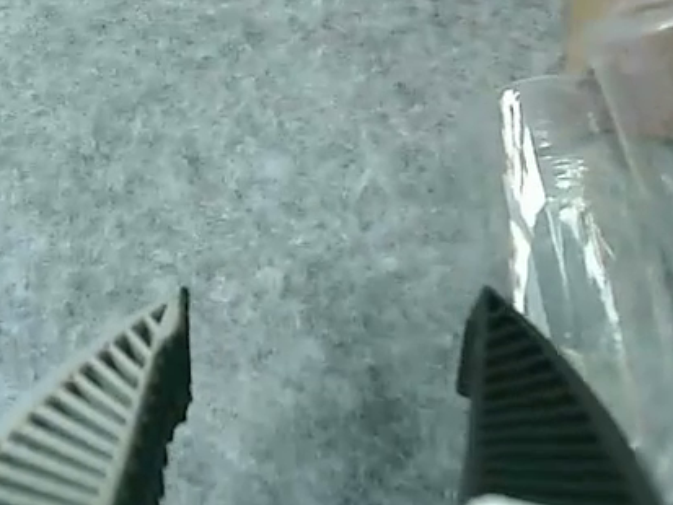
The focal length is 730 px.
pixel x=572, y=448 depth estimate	0.089m.
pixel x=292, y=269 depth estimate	0.186m.
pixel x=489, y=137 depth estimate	0.196m.
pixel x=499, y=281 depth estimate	0.184m.
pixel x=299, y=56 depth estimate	0.206m.
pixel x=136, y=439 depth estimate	0.094m.
